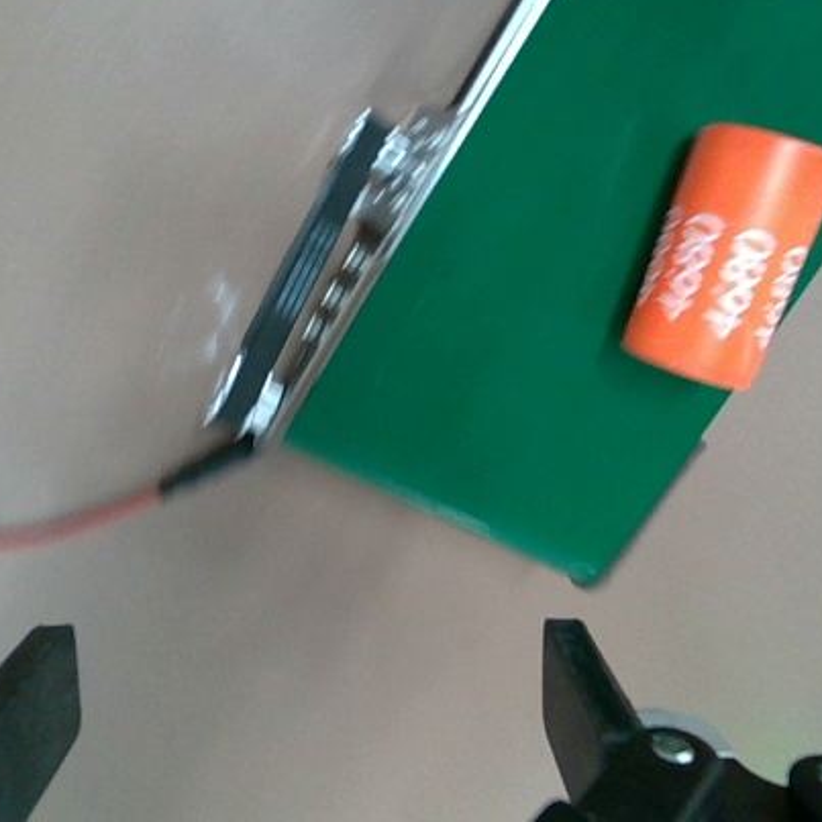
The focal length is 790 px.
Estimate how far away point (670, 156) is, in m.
0.275
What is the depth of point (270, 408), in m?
0.284
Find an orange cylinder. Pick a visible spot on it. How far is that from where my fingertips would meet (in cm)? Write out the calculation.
Where the fingertips would meet: pixel (315, 640), depth ≈ 16.4 cm
Orange cylinder: pixel (755, 188), depth ≈ 25.5 cm
Ahead = object depth - fingertip depth = 25.5 - 16.4 = 9.1 cm
Right of the fingertips ≈ 13.7 cm
Down from the fingertips ≈ -11.2 cm
Total distance = sqrt(ahead^2 + right^2 + down^2) = sqrt(9.1^2 + 13.7^2 + (-11.2)^2) = 19.9 cm
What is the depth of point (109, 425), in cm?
34.2
